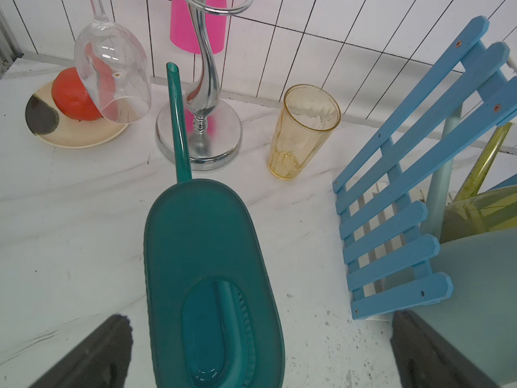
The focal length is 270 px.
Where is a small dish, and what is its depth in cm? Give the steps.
Position in the image: (62, 132)
Edges: (28, 100), (103, 143)
Size in pixels = sqrt((103 - 28)^2 + (143 - 100)^2) = 86 px
Real size: about 13.6 cm
Depth = focal length * real size / size in pixels = 270 * 13.6 / 86 = 42.7 cm
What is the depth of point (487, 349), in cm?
25.5
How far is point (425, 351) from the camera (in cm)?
7.4
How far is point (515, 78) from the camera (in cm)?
21.0
